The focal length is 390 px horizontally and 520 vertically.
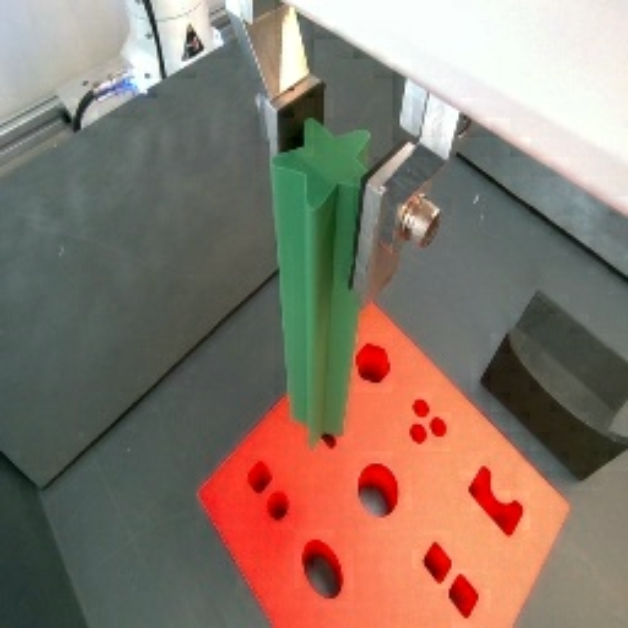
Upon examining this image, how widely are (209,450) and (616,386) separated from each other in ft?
1.413

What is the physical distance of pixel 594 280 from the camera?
0.490 metres

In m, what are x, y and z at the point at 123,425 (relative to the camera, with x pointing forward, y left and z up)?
(0.414, 0.198, -0.089)

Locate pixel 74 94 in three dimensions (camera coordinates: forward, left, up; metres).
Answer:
(0.679, 0.414, 0.298)

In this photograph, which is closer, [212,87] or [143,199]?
[143,199]

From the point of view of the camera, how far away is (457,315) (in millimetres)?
470

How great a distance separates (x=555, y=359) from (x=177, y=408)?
0.427 meters

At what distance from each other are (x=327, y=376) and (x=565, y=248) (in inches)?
18.94

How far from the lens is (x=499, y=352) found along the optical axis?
389 mm

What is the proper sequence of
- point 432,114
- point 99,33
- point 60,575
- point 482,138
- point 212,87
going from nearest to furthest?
point 432,114, point 60,575, point 212,87, point 482,138, point 99,33

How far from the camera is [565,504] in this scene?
1.065 ft

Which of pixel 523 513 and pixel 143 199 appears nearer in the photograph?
pixel 523 513

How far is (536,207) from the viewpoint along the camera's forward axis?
540 millimetres

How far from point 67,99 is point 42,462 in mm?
521

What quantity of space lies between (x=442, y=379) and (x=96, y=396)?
35.5 centimetres

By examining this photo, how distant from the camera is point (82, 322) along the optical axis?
1.272 feet

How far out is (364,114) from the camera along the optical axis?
1.782 feet

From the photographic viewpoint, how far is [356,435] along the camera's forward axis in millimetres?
354

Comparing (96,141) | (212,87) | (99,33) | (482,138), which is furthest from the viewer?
(99,33)

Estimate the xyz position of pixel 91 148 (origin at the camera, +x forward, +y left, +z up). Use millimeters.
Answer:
(383, 216, 127)

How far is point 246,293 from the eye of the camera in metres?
0.483

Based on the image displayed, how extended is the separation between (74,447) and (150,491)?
0.290ft
